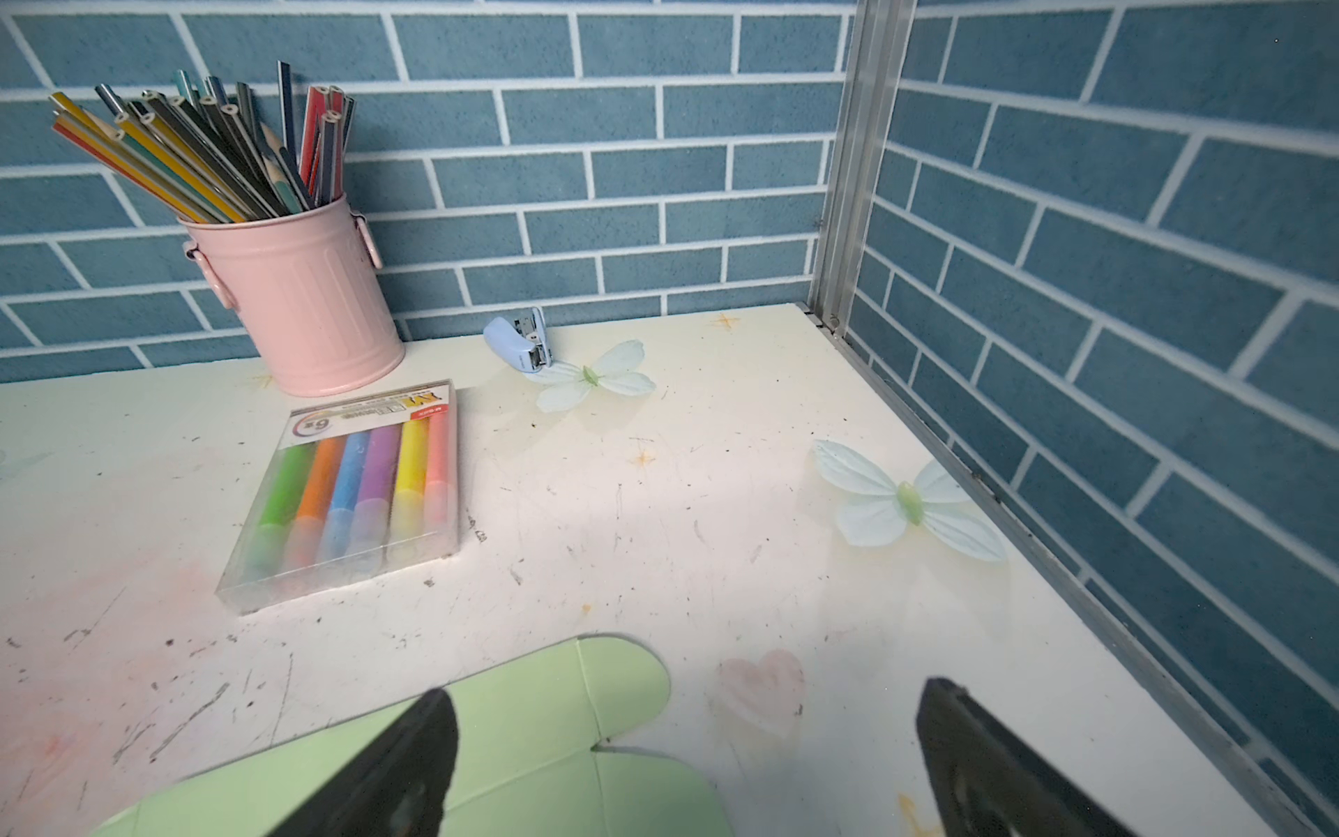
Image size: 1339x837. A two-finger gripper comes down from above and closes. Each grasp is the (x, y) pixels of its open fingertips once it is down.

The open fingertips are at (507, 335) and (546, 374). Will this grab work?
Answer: Yes

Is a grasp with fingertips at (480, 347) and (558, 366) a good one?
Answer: Yes

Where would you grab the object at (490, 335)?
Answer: [[478, 362], [561, 347]]

